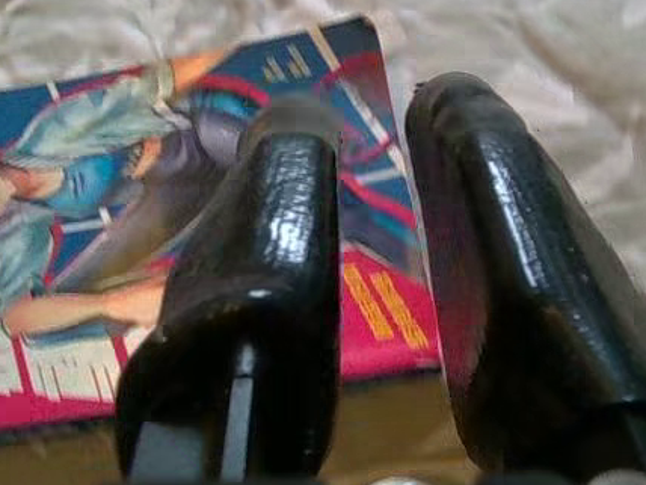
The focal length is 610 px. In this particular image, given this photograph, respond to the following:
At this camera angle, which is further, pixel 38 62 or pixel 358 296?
pixel 38 62

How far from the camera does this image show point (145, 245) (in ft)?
0.715

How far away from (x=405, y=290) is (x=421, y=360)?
0.90 inches

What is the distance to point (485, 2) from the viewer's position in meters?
0.283

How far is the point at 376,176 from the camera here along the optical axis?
0.717ft

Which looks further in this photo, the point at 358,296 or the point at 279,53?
the point at 279,53

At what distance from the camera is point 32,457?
198 mm

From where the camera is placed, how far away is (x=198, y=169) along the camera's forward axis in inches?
9.10

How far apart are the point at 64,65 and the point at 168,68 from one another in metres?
0.062

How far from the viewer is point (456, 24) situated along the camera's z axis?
0.276 metres

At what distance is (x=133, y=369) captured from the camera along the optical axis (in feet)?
0.258

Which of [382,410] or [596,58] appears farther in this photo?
[596,58]

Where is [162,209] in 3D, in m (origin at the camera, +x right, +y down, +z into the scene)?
(-0.059, -0.012, 0.225)

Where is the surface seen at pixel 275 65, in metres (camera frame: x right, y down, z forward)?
(-0.020, -0.074, 0.249)

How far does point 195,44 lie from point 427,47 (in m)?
0.110

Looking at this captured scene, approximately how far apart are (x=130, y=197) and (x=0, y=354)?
6.6 centimetres

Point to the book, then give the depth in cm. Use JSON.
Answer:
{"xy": [53, 234], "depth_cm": 22.4}

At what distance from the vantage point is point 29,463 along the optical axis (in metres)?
0.199
